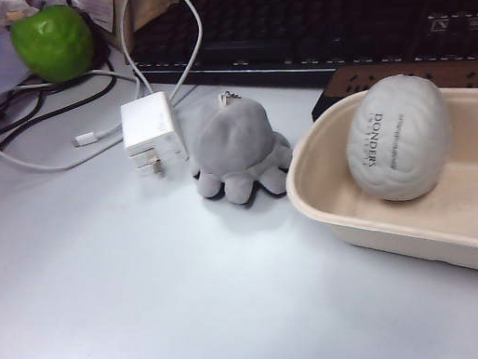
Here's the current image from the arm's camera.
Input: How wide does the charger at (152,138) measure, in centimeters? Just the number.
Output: 4.6
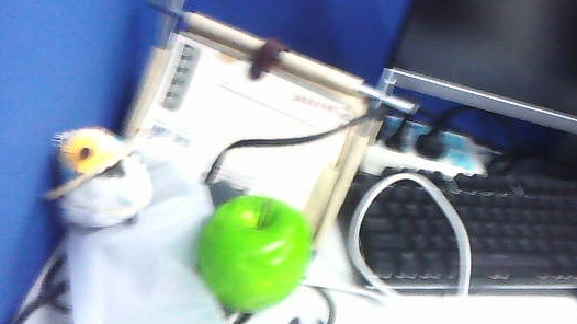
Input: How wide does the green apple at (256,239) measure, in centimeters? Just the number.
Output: 7.7
